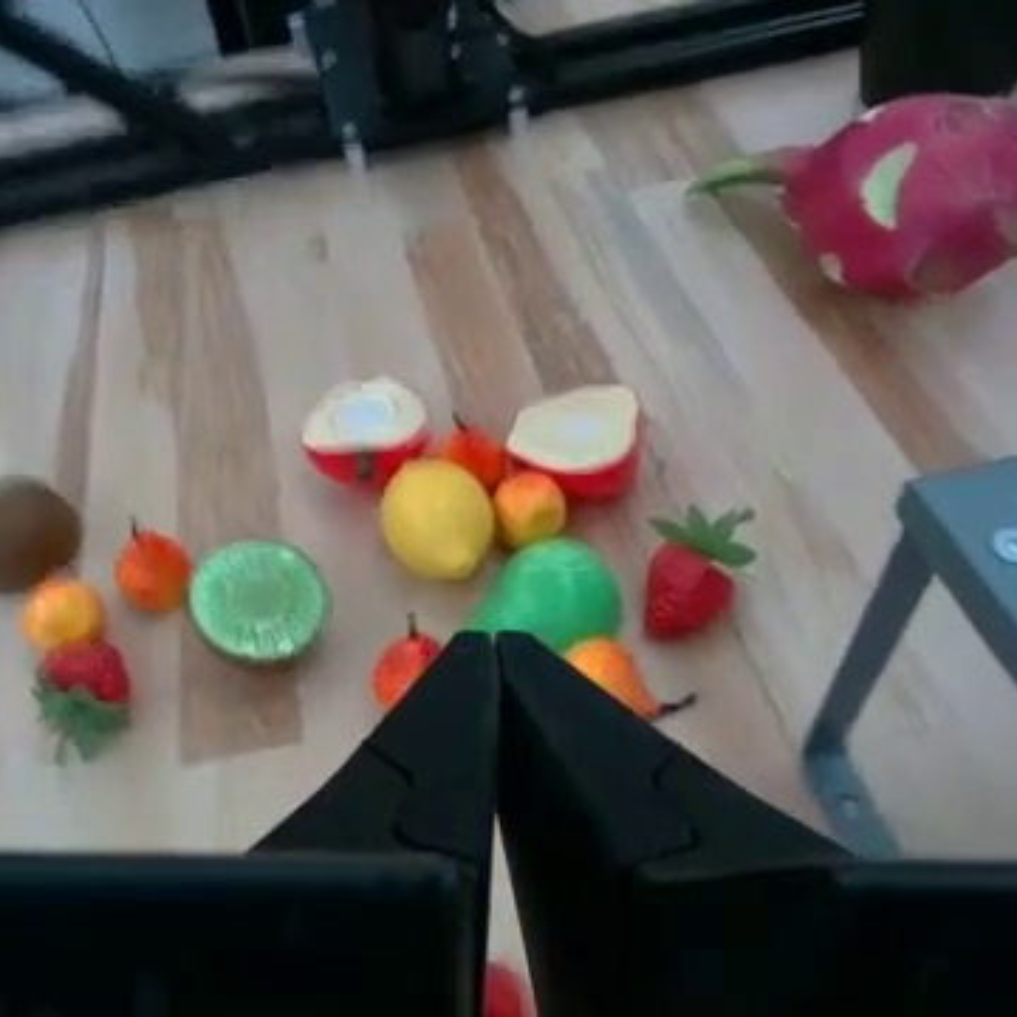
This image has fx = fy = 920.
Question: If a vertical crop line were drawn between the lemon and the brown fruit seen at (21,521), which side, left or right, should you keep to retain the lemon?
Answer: right

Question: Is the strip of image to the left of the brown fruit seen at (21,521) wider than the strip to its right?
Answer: no

